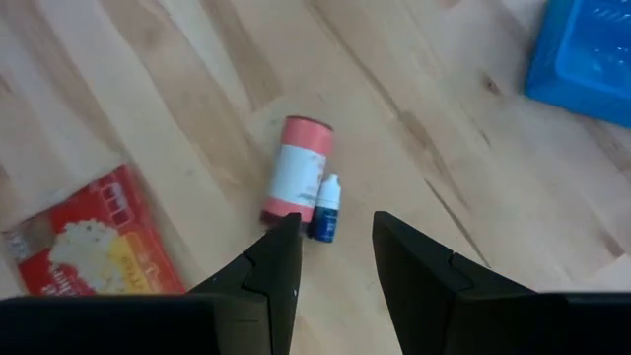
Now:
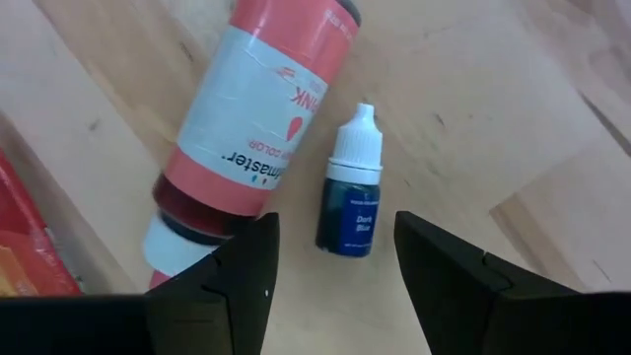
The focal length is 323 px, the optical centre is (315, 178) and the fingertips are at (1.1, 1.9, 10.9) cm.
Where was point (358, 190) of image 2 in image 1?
[329, 211]
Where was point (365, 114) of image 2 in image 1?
[333, 178]
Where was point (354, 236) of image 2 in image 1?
[326, 232]
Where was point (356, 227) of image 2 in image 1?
[327, 228]
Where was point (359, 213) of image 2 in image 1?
[328, 221]
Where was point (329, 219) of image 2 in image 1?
[315, 223]
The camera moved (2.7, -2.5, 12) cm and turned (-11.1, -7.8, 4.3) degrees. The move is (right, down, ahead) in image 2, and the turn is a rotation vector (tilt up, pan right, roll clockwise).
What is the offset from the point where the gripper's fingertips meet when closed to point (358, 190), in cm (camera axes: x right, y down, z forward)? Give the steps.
Match in image 1: (329, 211)
Lens distortion: small
Corrected for the turn = (329, 211) rotated by (11.1, 7.8, -4.3) degrees = (374, 145)
Parallax in y = 145 − 190 = -45 px
Pixels from centre = 145 − 178 = -33 px
Depth = (focal length × move down − pixels from centre × move ahead) / parallax = (323 × (-2.5) − (-33) × 12) / (-45) = (-807.5 − (-396)) / (-45) = -411.5 / (-45) = 9.1 cm
Right of the camera = (x − centre x) × depth / focal length = (358 − 315) × 9.1 / 323 = 1.2 cm
Down from the camera = (y − centre y) × depth / focal length = (190 − 178) × 9.1 / 323 = 0.3 cm
From the fingertips = (right, down, depth) − fingertips = (1.2, 0.3, 9.1) − (1.1, 1.9, 10.9) = (0.1, -1.6, -1.8) cm
Between the fingers? no
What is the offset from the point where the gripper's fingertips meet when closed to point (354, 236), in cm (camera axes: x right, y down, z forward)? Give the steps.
Match in image 1: (326, 232)
Lens distortion: small
Corrected for the turn = (326, 232) rotated by (11.1, 7.8, -4.3) degrees = (372, 167)
Parallax in y = 167 − 236 = -69 px
Pixels from centre = 167 − 178 = -11 px
Depth = (focal length × move down − pixels from centre × move ahead) / parallax = (323 × (-2.5) − (-11) × 12) / (-69) = (-807.5 − (-132)) / (-69) = -675.5 / (-69) = 9.8 cm
Right of the camera = (x − centre x) × depth / focal length = (354 − 315) × 9.8 / 323 = 1.2 cm
Down from the camera = (y − centre y) × depth / focal length = (236 − 178) × 9.8 / 323 = 1.8 cm
From the fingertips = (right, down, depth) − fingertips = (1.2, 1.8, 9.8) − (1.1, 1.9, 10.9) = (0.1, -0.1, -1.1) cm
Between the fingers? yes
